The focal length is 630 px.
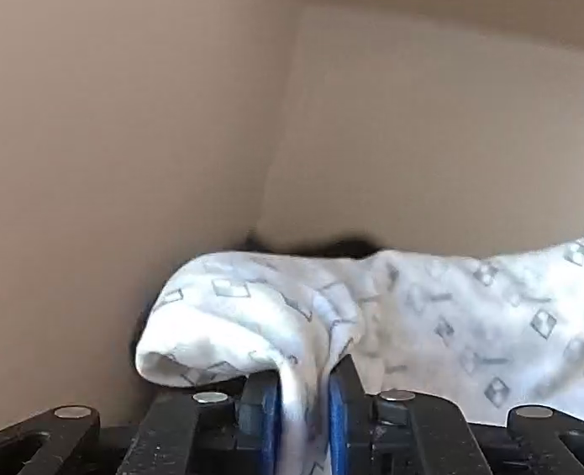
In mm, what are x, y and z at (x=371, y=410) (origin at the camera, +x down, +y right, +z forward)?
(29, 13, 104)

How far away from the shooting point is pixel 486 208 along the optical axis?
0.638 metres

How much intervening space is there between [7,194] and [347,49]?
1.553ft

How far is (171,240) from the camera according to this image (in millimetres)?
464

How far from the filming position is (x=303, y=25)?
678 mm

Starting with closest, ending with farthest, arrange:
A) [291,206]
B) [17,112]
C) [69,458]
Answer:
[69,458], [17,112], [291,206]

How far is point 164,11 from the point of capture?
380 millimetres

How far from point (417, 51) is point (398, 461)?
2.027ft

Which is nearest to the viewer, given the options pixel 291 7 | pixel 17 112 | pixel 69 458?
pixel 69 458

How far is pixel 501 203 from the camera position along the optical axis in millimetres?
633

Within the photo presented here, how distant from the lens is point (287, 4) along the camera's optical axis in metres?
0.585

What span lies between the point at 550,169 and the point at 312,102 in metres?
0.268

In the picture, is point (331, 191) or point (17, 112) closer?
point (17, 112)

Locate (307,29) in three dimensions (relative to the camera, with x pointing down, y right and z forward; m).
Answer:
(-0.232, 0.017, 0.678)

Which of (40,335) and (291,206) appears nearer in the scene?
(40,335)

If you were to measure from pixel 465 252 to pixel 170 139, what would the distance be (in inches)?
13.94

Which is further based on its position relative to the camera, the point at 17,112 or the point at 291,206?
the point at 291,206

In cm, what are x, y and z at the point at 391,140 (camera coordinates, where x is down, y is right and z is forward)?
(-10.3, 10.6, 66.3)

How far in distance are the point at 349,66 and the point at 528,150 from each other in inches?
8.45

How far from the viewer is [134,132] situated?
380 mm

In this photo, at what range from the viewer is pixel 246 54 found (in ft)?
1.702

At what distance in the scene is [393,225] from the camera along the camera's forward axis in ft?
2.183

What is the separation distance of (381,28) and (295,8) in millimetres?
106
